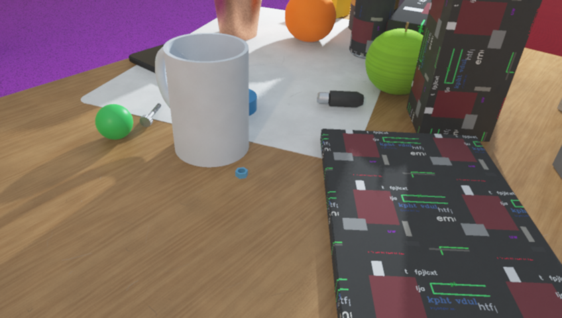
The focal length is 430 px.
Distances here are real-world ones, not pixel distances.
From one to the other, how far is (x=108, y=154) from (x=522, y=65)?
0.565m

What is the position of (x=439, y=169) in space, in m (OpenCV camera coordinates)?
(0.136, 0.009, 0.370)

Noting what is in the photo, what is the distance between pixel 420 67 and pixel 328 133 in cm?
12.5

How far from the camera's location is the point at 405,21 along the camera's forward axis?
21.70 inches

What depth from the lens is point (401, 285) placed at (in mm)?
266

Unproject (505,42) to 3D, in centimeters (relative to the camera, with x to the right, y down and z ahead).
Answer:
(19.7, -10.2, 37.9)

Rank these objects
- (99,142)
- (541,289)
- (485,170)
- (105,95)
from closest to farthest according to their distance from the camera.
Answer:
1. (541,289)
2. (485,170)
3. (99,142)
4. (105,95)

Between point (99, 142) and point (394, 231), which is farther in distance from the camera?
point (99, 142)

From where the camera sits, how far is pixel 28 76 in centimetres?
215.1

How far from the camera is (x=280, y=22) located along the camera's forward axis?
0.730 metres

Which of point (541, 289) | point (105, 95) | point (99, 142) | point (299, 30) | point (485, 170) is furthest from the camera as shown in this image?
point (299, 30)

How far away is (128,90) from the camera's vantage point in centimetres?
49.7

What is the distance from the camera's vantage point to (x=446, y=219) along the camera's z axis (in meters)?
0.318

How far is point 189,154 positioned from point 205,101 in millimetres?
57

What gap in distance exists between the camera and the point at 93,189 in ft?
1.148

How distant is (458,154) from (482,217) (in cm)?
8.6

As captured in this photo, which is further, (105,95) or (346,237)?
(105,95)

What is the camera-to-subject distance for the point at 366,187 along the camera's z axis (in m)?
0.346

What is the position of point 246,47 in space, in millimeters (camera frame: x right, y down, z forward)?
(-28, -92, 356)

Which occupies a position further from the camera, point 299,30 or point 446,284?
point 299,30

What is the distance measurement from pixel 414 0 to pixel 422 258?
48.0 centimetres

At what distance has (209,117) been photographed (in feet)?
1.156

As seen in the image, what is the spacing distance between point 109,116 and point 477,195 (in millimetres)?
322
